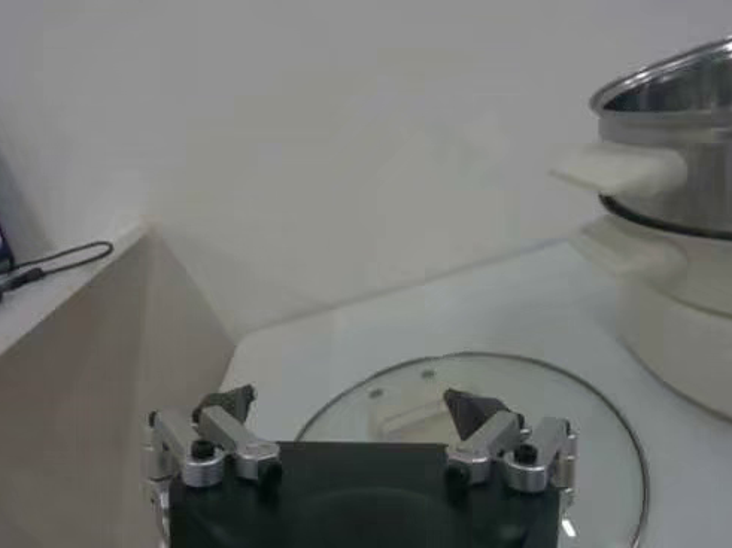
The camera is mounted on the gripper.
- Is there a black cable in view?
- Yes, there's a black cable on the ledge at the left.
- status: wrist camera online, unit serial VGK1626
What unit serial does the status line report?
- The unit serial is VGK1626.
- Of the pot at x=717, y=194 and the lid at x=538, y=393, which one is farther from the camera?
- the lid
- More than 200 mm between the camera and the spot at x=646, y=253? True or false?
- true
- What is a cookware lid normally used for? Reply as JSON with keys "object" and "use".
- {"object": "lid", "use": "covering cookware to keep heat and steam in"}
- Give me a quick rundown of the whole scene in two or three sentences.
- A robot gripper is over a white surface with a round clear lid lying on it. Stacked metal and cream cookware stands on the right, and a black cable sits on a ledge on the left. A plain pale wall fills the background.
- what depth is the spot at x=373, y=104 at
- approx. 611 mm
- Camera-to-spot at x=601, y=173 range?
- approx. 311 mm
